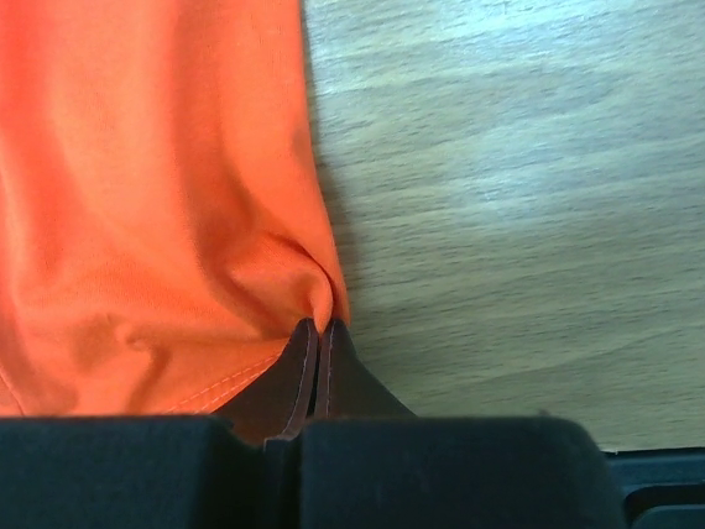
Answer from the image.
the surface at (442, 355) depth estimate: 15.3 cm
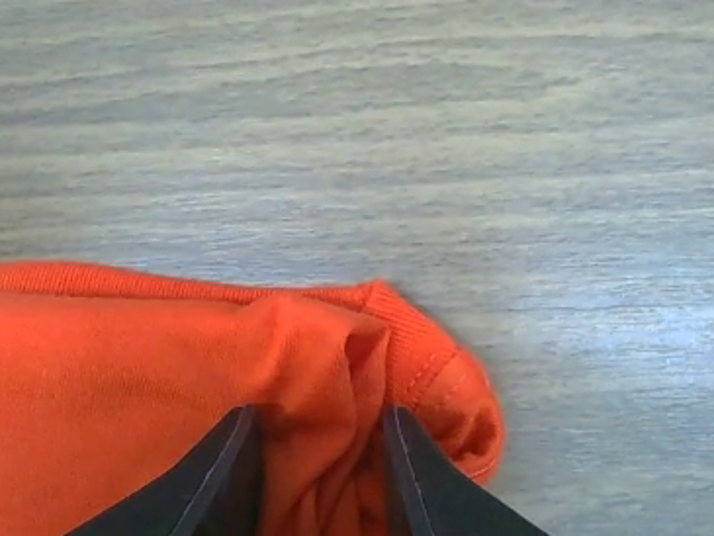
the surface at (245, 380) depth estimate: 15.1 cm
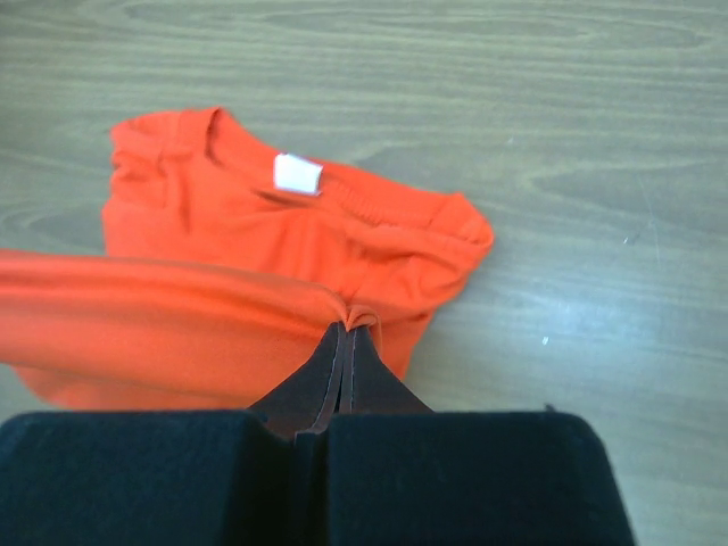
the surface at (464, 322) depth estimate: 26.5 cm
